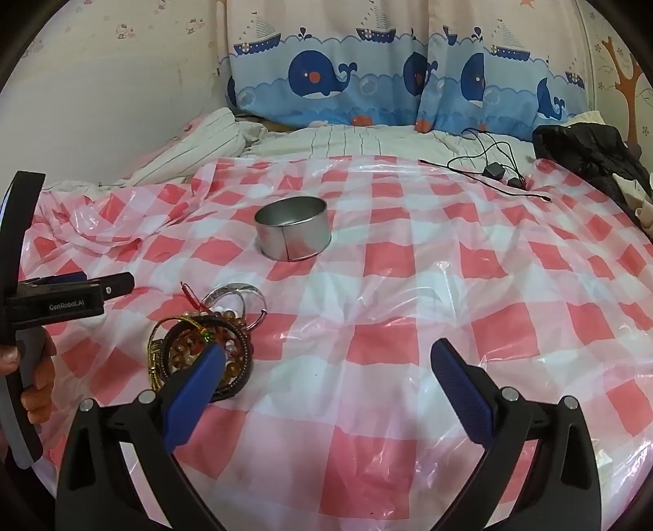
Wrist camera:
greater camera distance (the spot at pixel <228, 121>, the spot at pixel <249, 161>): spot at pixel <228, 121>
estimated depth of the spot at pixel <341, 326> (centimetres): 21.5
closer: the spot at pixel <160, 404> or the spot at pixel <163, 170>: spot at pixel <160, 404>
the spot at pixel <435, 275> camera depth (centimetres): 23.2
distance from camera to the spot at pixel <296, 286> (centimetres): 25.6
